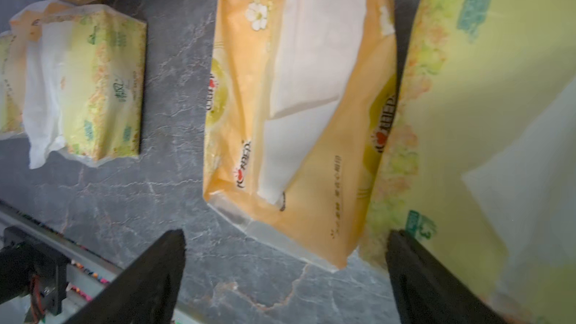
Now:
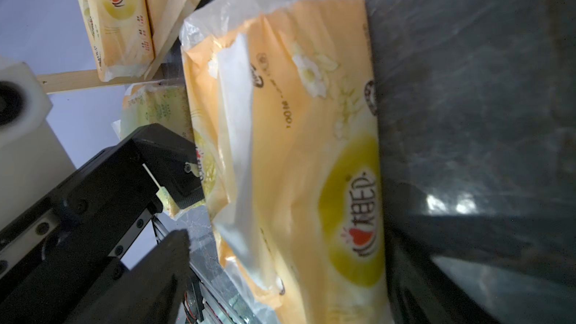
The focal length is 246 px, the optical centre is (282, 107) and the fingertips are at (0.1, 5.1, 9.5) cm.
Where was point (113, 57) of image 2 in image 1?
out of view
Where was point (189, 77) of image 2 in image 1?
[221, 11]
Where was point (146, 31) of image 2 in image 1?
out of view
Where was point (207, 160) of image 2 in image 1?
[220, 90]
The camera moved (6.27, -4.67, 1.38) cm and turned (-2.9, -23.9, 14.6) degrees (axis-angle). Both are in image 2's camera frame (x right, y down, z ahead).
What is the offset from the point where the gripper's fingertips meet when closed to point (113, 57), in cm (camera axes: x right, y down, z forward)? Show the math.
In image 1: out of view, so can't triangulate
Depth: about 22.9 cm
Right of the camera: about -15.8 cm
Down from the camera: about -4.4 cm
Offset = (right, down, depth) - fingertips = (-15.8, -4.4, 22.9) - (0.1, 5.1, 9.5) = (-15.9, -9.5, 13.4) cm
Would closing now pinch that exact spot? no
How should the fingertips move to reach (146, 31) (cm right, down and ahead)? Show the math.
In image 1: out of view, so can't triangulate
Depth: about 24.0 cm
Right of the camera: about -13.3 cm
Down from the camera: about -7.0 cm
Offset = (right, down, depth) - fingertips = (-13.3, -7.0, 24.0) - (0.1, 5.1, 9.5) = (-13.4, -12.1, 14.5) cm
Would closing now pinch that exact spot? no
